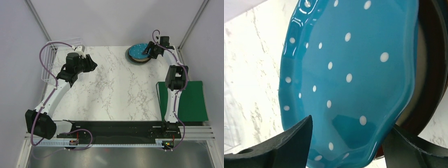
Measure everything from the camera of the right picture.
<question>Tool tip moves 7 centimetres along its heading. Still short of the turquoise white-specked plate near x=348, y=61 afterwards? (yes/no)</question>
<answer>No</answer>
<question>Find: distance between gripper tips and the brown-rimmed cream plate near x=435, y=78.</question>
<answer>Approx. 3.3 inches</answer>
